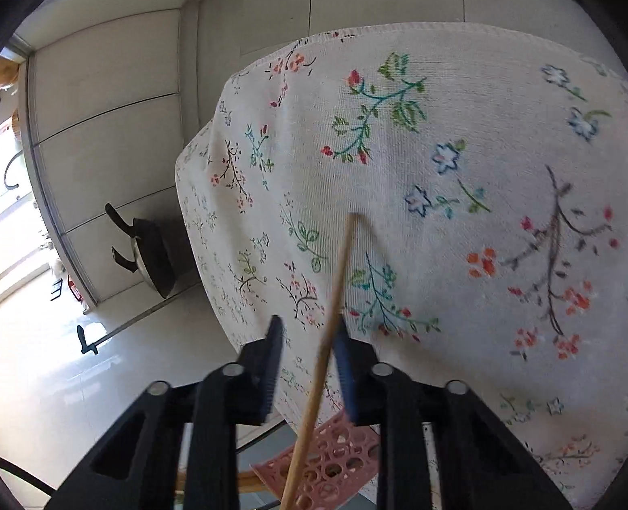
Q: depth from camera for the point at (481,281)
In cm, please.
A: about 7.0 cm
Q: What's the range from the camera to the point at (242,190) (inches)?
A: about 7.2 in
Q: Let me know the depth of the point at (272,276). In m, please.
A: about 0.196 m
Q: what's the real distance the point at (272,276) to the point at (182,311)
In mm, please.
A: about 888 mm
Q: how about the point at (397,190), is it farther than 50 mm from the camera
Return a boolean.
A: true
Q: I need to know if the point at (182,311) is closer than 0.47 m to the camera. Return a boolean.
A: false
